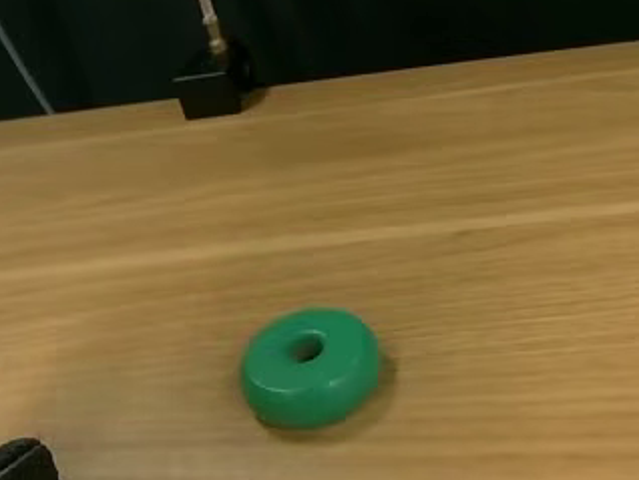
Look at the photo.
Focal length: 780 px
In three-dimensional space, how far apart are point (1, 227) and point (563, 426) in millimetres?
393 mm
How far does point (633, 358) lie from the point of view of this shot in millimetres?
305 mm
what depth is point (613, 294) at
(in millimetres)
339 mm
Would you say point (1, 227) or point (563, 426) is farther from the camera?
point (1, 227)
